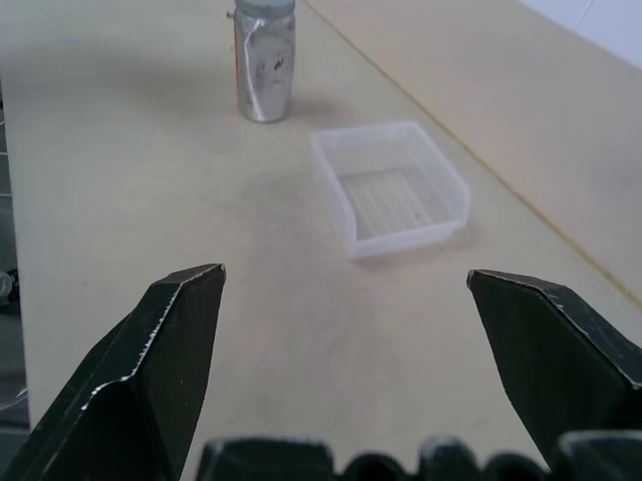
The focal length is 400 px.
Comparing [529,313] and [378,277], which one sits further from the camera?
[378,277]

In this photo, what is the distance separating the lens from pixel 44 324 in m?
0.228

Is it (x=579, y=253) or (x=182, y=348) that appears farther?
(x=579, y=253)

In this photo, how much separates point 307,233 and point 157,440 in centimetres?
23.6

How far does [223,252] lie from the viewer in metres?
0.276

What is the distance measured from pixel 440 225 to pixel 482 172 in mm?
112

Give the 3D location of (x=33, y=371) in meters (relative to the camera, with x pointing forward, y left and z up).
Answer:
(0.211, 0.152, -0.070)

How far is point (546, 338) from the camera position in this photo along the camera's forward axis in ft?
0.237

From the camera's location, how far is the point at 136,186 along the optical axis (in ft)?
1.006

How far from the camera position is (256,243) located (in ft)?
0.934

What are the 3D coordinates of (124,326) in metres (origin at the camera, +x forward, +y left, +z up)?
(0.065, 0.032, -0.014)

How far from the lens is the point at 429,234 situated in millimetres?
293

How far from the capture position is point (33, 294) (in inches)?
9.41

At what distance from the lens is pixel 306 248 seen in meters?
0.287

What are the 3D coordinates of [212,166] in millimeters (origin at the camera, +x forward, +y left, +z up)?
(331, 87, 62)

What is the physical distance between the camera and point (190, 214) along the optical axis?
0.295m

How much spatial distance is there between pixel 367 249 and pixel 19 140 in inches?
11.78

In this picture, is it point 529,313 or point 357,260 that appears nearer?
point 529,313

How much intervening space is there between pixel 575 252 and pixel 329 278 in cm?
20.2

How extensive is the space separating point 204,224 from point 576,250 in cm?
29.1
